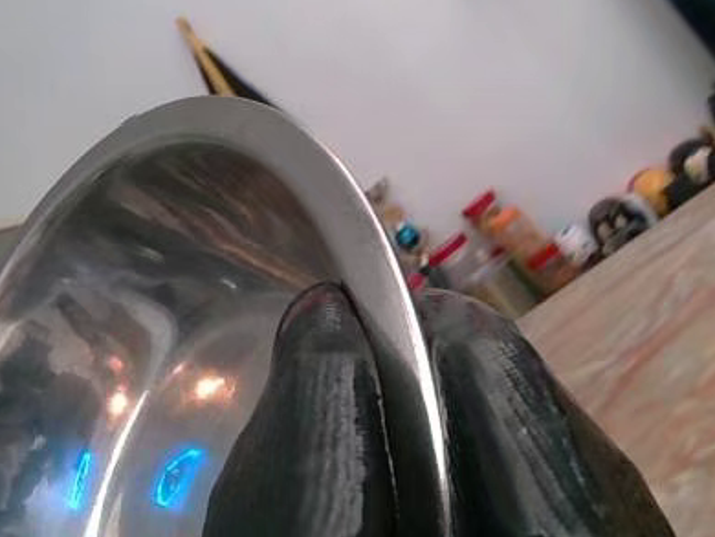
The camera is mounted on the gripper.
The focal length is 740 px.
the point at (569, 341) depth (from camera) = 0.934 m
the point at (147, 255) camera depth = 0.169 m
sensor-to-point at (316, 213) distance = 0.096 m
